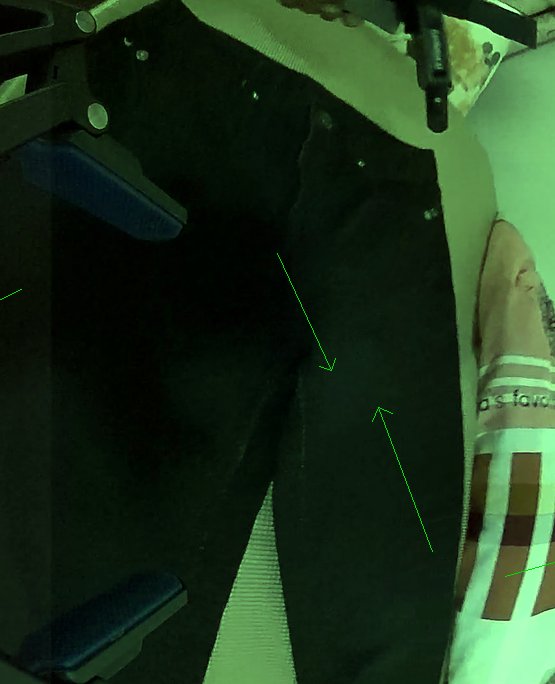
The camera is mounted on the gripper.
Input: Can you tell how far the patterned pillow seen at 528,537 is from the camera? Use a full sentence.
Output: From the look of it, the patterned pillow seen at 528,537 is 11.4 inches from the camera.
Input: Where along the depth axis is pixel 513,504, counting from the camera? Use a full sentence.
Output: Seen from the camera, pixel 513,504 lies at a depth of 12.1 inches.
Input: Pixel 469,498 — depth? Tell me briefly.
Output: Pixel 469,498 sits 13.6 inches from the camera.
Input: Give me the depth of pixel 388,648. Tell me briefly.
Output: The distance from the camera to pixel 388,648 is 9.8 inches.
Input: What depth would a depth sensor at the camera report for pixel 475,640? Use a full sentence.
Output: From the look of it, pixel 475,640 is 11.0 inches from the camera.
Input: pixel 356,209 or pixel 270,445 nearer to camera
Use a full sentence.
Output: Measured from the camera, the closer of pixel 356,209 and pixel 270,445 is pixel 270,445.
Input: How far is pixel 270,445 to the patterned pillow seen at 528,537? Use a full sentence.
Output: The patterned pillow seen at 528,537 lies at a distance from pixel 270,445 of about 11.0 inches.
